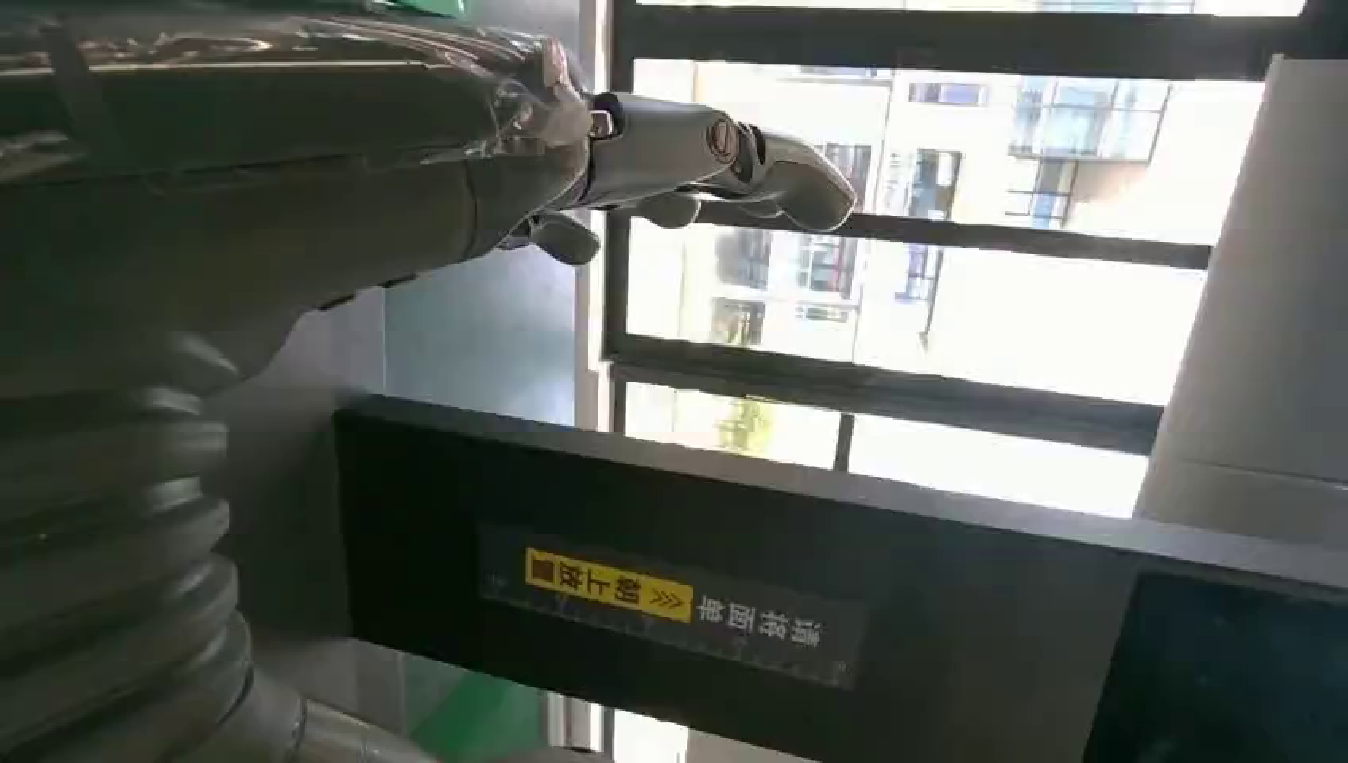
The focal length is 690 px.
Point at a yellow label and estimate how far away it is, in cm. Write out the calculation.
Location: (625, 588)
Edges: (524, 565), (691, 605)
Size in the image = √((691 - 524)² + (605 - 565)²) = 172 px
Actual size ≈ 8.9 cm
Depth = focal length × actual size / size in the image = 690 × 8.9 / 172 = 35.7 cm
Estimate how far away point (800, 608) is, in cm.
30.7
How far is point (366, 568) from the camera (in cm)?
38.0
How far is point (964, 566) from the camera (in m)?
0.28
